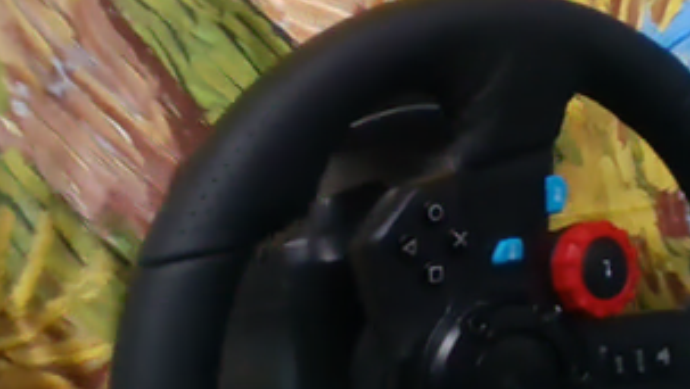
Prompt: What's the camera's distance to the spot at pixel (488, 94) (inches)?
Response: Approximately 13.2 inches.

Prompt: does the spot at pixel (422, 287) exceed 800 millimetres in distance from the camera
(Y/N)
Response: N

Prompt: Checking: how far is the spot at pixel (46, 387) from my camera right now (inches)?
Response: I'd estimate 21.8 inches.

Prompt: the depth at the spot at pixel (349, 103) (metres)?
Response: The camera is 0.311 metres from the spot at pixel (349, 103).

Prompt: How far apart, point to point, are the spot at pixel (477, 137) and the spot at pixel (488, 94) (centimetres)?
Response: Around 1.5 centimetres, point to point.

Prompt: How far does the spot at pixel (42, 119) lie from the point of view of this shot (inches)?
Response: The camera is 22.7 inches from the spot at pixel (42, 119).

